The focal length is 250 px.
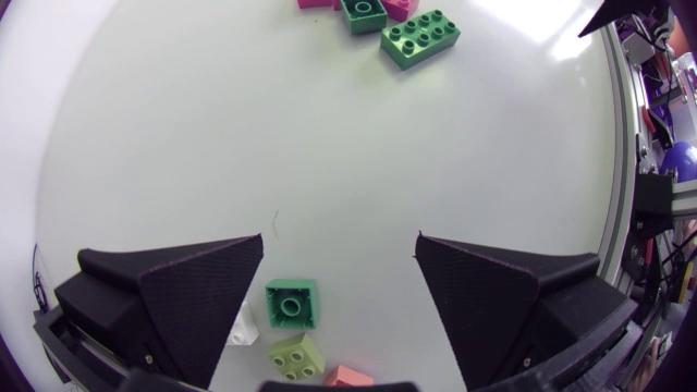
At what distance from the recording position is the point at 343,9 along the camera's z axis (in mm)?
173

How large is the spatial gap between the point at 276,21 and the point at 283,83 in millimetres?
75

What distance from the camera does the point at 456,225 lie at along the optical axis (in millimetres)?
162

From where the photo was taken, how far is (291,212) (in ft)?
0.57

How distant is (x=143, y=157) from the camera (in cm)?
19.3

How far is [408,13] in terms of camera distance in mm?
176

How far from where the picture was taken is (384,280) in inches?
6.37

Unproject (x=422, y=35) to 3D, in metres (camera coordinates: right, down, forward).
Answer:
(0.066, -0.110, 0.162)

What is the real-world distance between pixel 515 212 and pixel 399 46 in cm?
15.9

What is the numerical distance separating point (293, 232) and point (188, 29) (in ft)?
0.83

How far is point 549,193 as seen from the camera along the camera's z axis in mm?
157

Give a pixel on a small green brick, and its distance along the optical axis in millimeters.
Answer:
(291, 303), 154 millimeters

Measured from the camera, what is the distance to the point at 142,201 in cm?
18.7

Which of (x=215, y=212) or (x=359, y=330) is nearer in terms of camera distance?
(x=359, y=330)

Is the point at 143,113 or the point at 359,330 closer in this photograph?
the point at 359,330

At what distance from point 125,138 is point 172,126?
0.08 meters

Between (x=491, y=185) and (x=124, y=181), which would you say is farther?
(x=124, y=181)

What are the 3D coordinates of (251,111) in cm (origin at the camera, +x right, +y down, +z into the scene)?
(-6.9, -5.3, 18.7)
